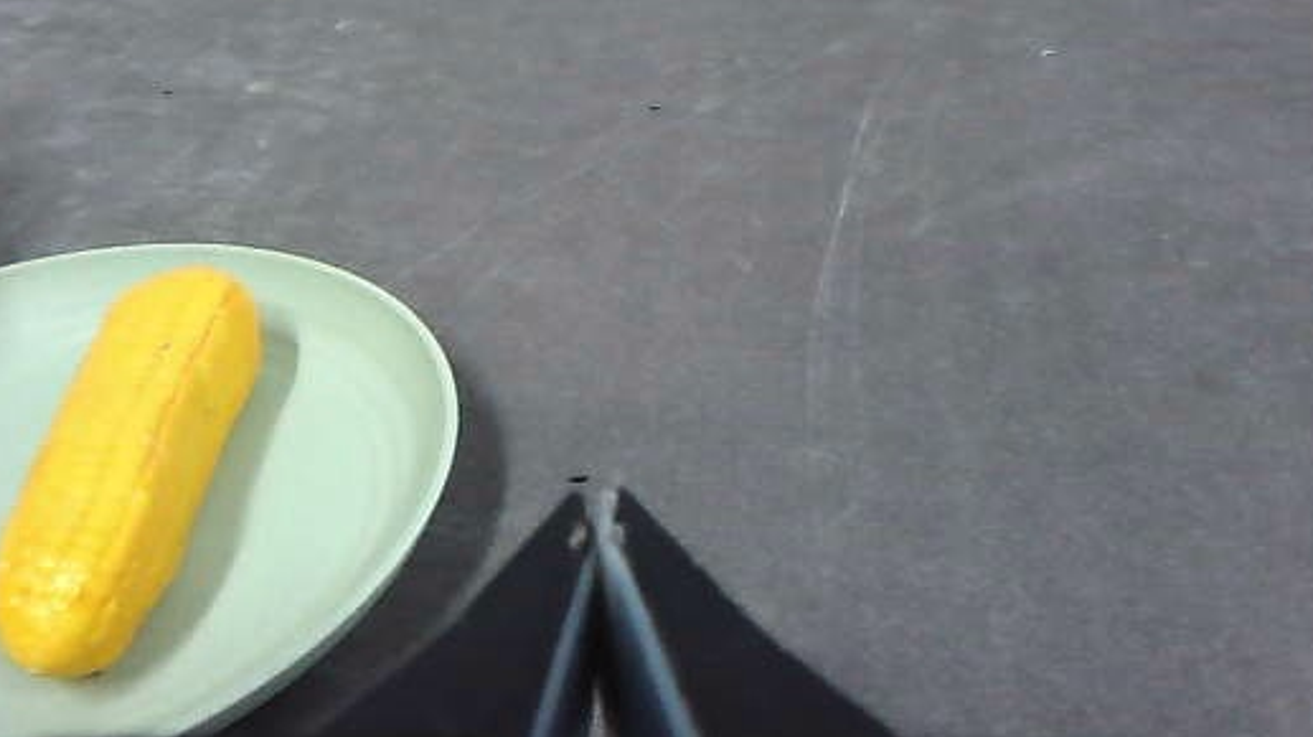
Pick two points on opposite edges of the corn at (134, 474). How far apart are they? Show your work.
True span ≈ 3.7 cm
Edges: (46, 437), (198, 502)
Span in pixels = √((198 - 46)² + (502 - 437)²) = 165 px
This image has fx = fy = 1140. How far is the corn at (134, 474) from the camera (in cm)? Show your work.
Distance = focal length × true span / span in pixels = 1140 × 3.7 / 165 = 25.6 cm
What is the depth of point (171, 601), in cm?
27.2
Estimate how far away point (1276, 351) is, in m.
0.353
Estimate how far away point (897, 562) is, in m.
0.284
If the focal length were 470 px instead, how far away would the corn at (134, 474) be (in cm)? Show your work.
Distance = focal length × true span / span in pixels = 470 × 3.7 / 165 = 10.5 cm
